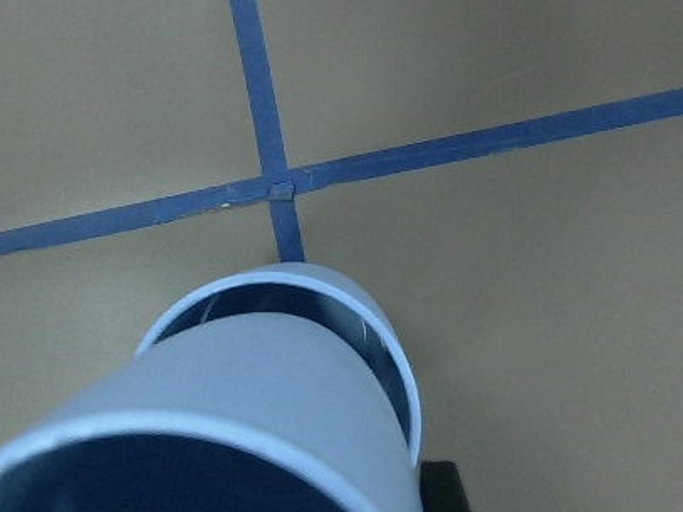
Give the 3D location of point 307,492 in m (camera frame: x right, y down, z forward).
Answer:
(-0.009, 0.067, 0.223)

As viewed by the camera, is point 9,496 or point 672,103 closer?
point 9,496

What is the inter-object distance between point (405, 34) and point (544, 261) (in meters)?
0.101

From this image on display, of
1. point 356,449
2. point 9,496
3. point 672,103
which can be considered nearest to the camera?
point 356,449

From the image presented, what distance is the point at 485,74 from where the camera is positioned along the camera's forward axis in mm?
289

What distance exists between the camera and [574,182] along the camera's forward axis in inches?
11.46

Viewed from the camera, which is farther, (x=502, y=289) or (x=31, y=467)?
(x=502, y=289)

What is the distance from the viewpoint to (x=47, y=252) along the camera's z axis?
1.013 ft

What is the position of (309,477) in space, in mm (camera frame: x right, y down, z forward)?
(-5, 34, 119)

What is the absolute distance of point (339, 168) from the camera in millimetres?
296

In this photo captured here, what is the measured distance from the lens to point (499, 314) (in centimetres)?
29.9

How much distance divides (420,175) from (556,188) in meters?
0.052

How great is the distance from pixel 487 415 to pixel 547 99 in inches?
4.87

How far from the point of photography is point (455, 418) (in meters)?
0.305

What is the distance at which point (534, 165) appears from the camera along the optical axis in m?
0.291

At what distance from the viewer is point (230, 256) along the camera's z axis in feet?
0.997

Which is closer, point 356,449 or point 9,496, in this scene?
point 356,449

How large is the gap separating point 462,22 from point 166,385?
20.3cm

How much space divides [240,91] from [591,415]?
0.184 metres

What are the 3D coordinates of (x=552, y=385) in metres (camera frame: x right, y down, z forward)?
(0.082, 0.050, 0.301)

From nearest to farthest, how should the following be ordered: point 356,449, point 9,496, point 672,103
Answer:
point 356,449, point 9,496, point 672,103

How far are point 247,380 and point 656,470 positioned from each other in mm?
222

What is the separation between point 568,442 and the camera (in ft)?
0.994
